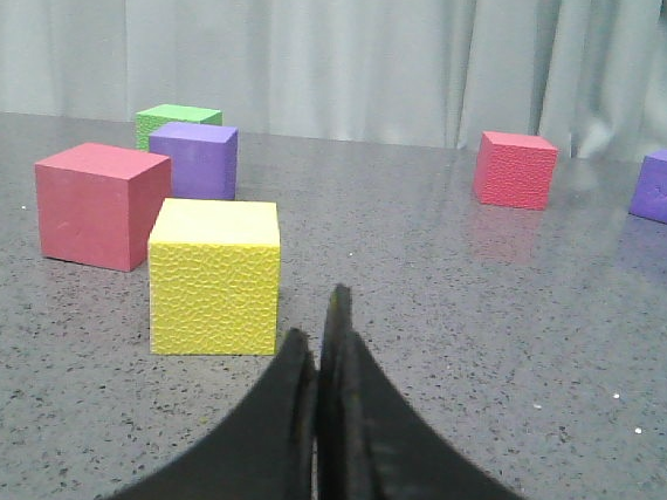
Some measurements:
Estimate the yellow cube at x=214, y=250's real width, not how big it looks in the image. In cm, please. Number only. 5.9
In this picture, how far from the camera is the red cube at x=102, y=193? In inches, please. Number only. 13.4
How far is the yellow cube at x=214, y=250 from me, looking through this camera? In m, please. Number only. 0.263
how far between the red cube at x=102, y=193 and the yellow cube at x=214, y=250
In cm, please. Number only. 11.8
